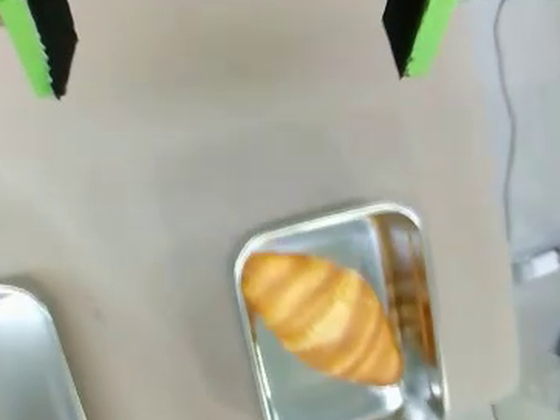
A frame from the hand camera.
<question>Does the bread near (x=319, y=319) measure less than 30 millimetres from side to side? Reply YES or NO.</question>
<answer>NO</answer>
